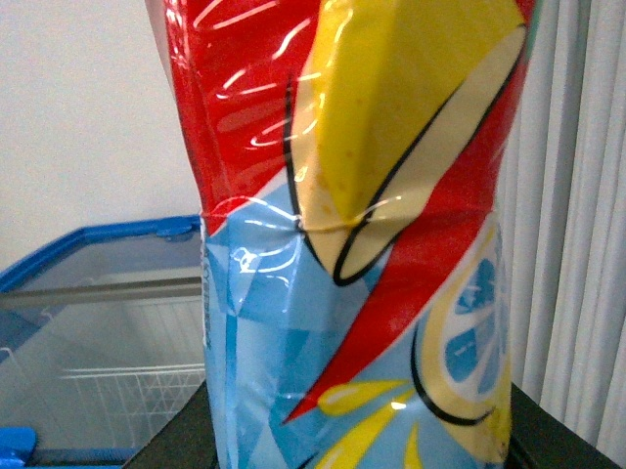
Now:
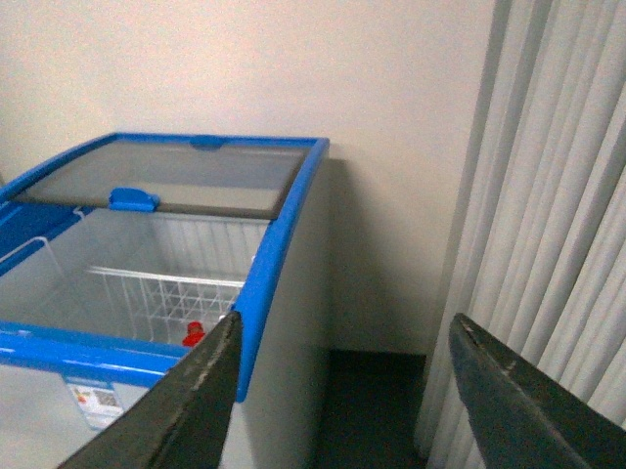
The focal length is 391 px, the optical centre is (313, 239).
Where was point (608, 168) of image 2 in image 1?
[548, 214]
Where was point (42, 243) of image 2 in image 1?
[7, 354]
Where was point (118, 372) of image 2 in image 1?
out of view
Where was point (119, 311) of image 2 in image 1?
[95, 414]
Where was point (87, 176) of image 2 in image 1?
[54, 277]
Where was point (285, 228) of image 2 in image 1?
hidden
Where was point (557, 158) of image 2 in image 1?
[502, 209]
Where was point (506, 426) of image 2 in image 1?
on the gripper
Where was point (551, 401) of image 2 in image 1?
on the gripper
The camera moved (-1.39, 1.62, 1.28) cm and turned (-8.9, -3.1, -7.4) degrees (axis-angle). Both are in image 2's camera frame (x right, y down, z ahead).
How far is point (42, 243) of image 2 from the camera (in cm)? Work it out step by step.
Match in image 1: (7, 354)
Lens distortion: small
Corrected for the turn = (7, 354) rotated by (8.9, 3.1, 7.4) degrees = (39, 251)
Parallax in y = 251 − 243 = 8 px, too small to triangulate
Depth ≈ 67.4 cm
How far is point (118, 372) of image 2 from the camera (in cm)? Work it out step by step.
Match in image 1: out of view, so can't triangulate
Depth ≈ 38.5 cm
